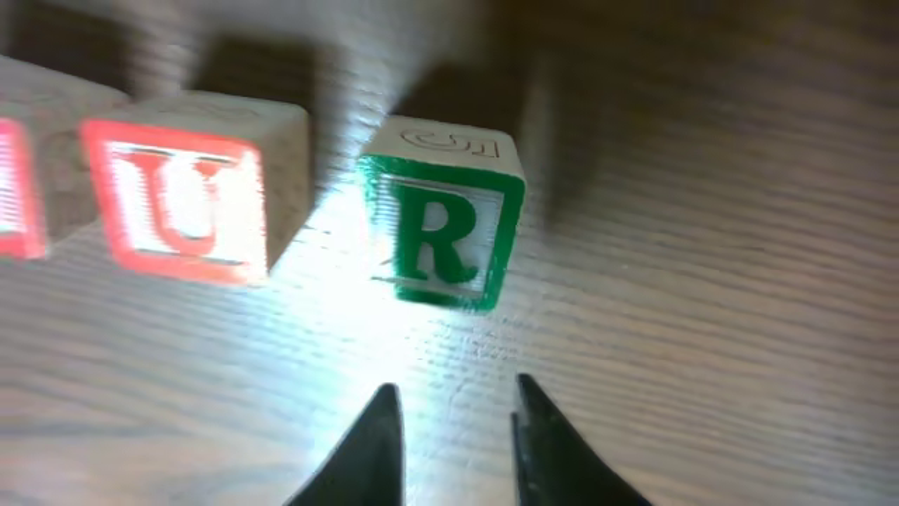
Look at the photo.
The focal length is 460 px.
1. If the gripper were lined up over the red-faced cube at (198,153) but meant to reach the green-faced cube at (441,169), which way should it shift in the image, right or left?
right
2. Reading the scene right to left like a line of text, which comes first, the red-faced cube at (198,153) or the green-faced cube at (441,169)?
the green-faced cube
